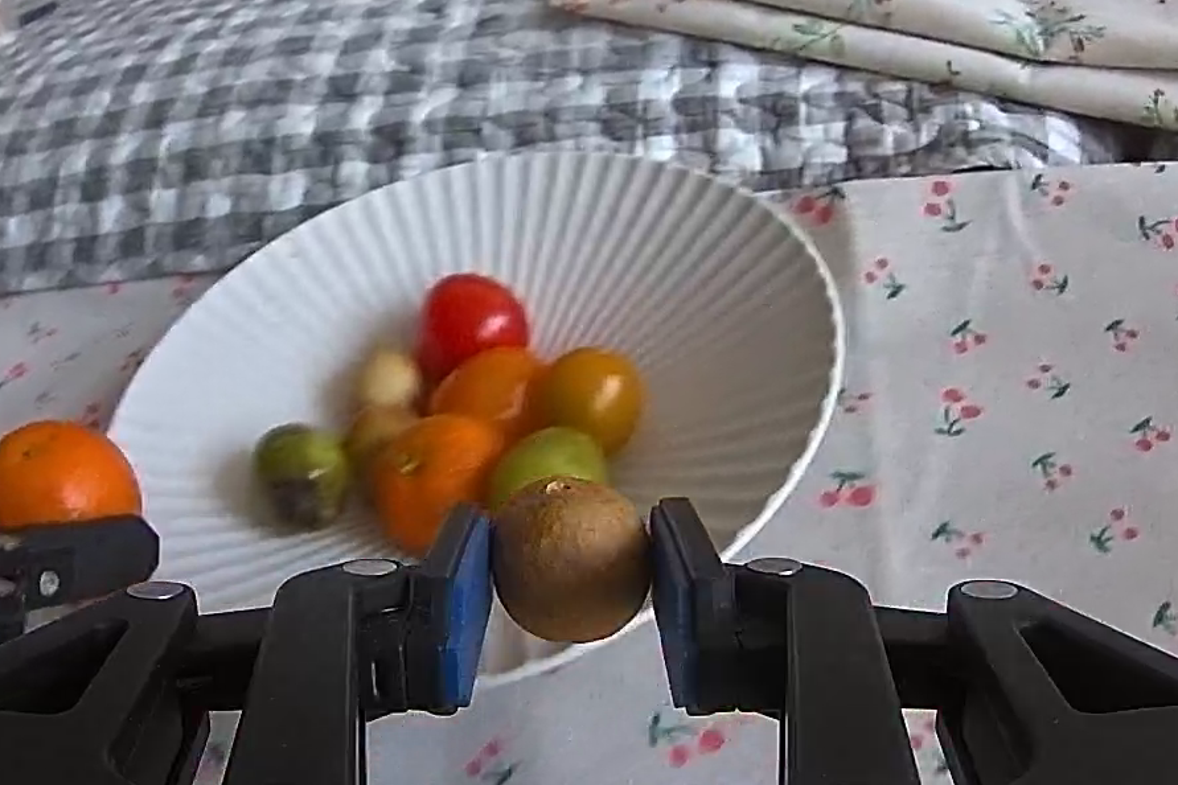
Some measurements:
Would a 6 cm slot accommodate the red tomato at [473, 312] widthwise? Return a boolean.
true
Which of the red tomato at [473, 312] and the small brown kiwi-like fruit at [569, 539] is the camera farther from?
the red tomato
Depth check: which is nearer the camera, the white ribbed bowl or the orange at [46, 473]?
the orange
